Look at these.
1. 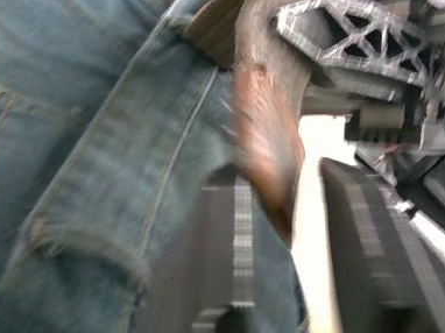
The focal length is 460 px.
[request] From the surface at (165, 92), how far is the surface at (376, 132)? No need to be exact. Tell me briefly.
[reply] About 12 centimetres, straight-line.
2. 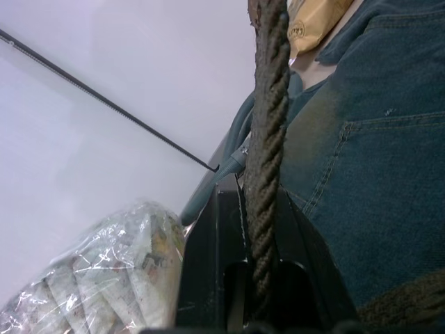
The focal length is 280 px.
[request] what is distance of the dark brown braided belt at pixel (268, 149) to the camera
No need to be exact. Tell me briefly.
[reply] Looks like 6 centimetres.
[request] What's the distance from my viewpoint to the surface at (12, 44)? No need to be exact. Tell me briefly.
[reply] Depth: 59 centimetres.
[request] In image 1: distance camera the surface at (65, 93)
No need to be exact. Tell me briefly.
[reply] 21 centimetres, roughly.
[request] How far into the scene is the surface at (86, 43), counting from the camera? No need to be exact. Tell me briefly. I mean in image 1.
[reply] Somewhere near 25 centimetres.
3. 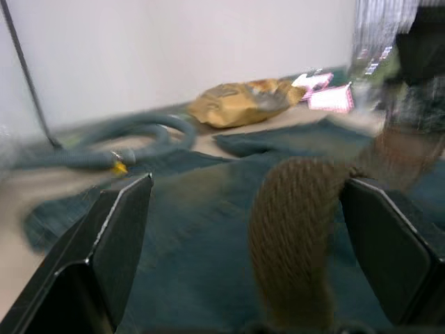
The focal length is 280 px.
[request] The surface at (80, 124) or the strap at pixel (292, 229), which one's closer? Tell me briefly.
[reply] Looks like the strap at pixel (292, 229).
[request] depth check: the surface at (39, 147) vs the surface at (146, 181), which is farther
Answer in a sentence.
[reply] The surface at (39, 147) lies farther out.
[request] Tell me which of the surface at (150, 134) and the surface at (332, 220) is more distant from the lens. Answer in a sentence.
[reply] The surface at (150, 134) is farther.
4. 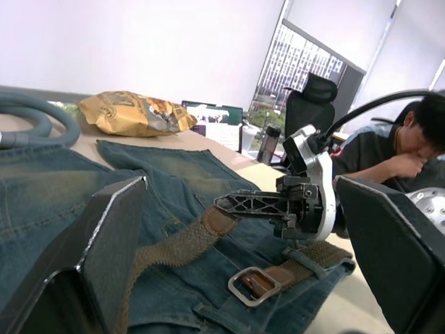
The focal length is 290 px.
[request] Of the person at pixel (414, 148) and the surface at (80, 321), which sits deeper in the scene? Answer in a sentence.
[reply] The farther one is the person at pixel (414, 148).
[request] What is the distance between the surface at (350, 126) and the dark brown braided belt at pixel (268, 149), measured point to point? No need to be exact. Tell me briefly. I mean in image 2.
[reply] ~20 centimetres
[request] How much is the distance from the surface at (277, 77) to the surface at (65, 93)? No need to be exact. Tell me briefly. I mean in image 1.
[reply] Somewhere around 13 centimetres.
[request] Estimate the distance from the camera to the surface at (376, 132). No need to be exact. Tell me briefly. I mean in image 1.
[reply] Estimated at 17 centimetres.
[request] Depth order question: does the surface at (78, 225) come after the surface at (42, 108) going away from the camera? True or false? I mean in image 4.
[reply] false
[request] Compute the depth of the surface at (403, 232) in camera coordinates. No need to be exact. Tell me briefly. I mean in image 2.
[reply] Looks like 14 centimetres.
